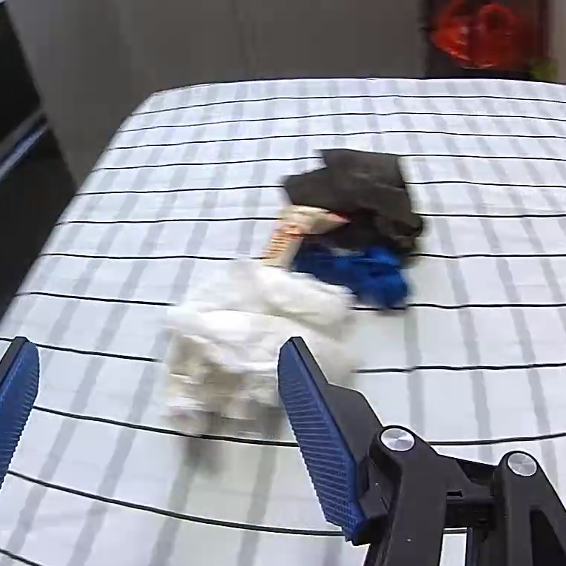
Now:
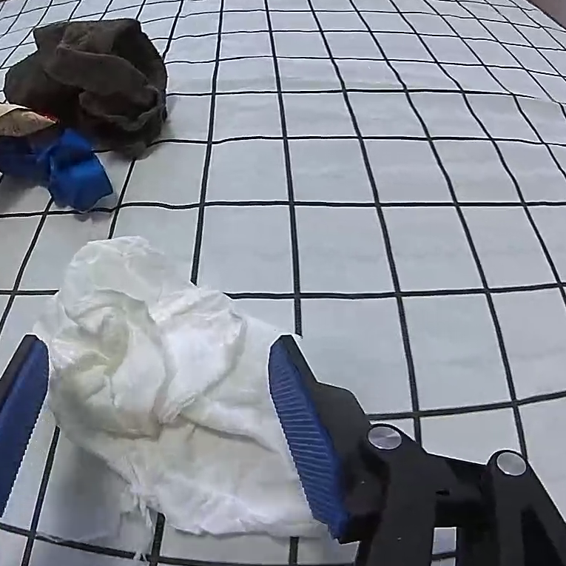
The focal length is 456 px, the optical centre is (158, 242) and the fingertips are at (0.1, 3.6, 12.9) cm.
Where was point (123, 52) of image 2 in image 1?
[401, 184]
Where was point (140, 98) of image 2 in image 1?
[412, 222]
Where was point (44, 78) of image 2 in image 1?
[336, 196]
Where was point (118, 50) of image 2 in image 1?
[400, 183]
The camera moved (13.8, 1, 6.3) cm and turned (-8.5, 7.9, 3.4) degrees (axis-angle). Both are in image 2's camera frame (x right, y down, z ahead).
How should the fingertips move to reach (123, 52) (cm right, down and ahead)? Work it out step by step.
Same point in image 1: (401, 184)
Lens distortion: too large to triangulate
Depth ≈ 22.2 cm
Right of the camera ≈ -1.8 cm
Down from the camera ≈ -9.9 cm
Offset = (right, down, depth) - fingertips = (-1.8, -9.9, 22.2) - (0.1, 3.6, 12.9) = (-1.9, -13.5, 9.3) cm
Between the fingers? no
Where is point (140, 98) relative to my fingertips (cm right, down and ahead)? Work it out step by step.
Same point in image 1: (412, 222)
Lens distortion: too large to triangulate
Depth ≈ 21.9 cm
Right of the camera ≈ -0.9 cm
Down from the camera ≈ -7.1 cm
Offset = (right, down, depth) - fingertips = (-0.9, -7.1, 21.9) - (0.1, 3.6, 12.9) = (-1.0, -10.7, 9.0) cm
Between the fingers? no
